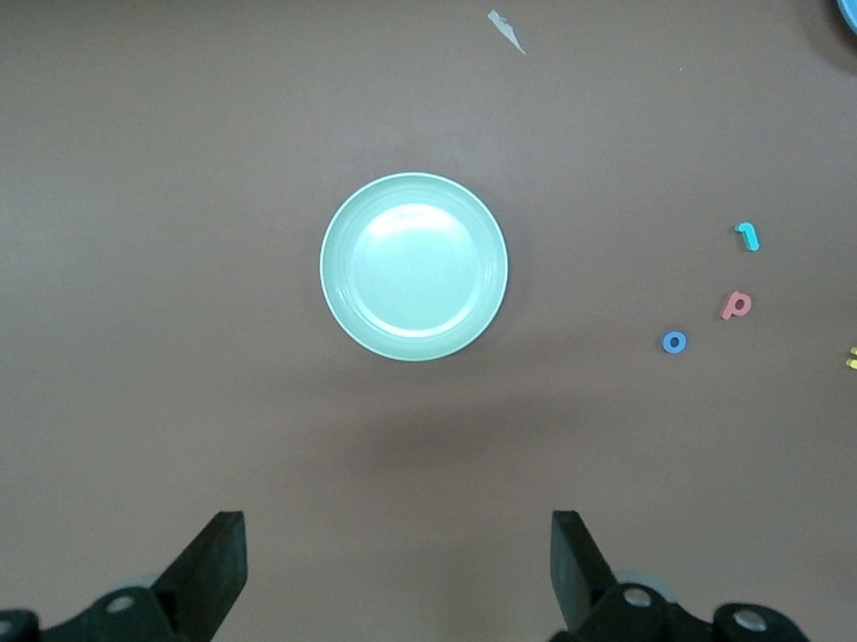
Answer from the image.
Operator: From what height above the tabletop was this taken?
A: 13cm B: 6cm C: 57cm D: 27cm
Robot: C: 57cm
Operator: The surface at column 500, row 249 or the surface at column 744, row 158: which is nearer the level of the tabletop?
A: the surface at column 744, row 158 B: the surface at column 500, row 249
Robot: A: the surface at column 744, row 158
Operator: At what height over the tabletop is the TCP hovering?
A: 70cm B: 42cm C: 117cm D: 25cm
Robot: B: 42cm
